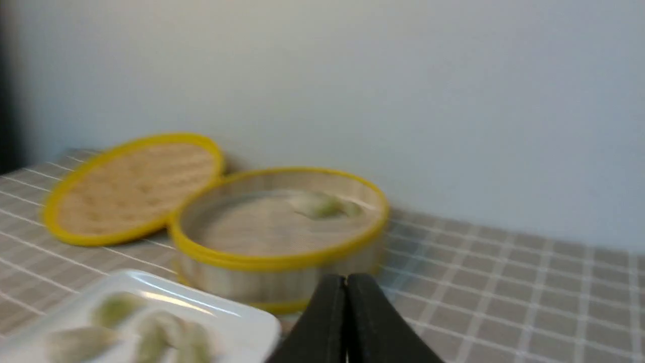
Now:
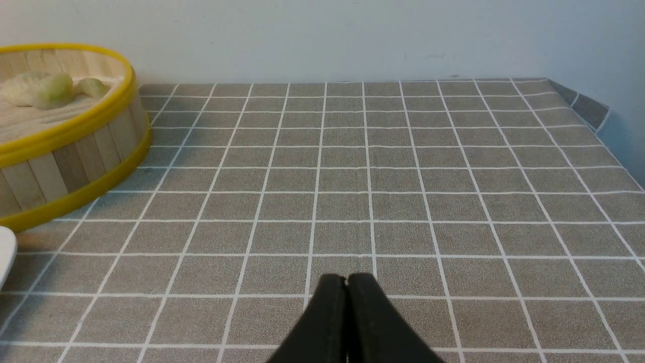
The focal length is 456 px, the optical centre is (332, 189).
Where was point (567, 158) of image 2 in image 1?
out of view
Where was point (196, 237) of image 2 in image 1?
hidden
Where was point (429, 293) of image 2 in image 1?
out of view
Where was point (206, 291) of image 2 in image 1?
out of view
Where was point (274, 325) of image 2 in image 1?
out of view
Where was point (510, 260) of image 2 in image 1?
out of view
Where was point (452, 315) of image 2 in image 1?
out of view
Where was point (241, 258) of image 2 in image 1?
hidden
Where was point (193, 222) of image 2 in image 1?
hidden
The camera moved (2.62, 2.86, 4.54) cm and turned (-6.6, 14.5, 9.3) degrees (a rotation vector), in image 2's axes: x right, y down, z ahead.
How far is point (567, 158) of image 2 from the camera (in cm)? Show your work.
Same point in image 1: out of view, so can't triangulate
Depth ≈ 45.1 cm
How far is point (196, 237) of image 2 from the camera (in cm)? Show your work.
Same point in image 1: hidden, so can't triangulate
Depth ≈ 36.4 cm
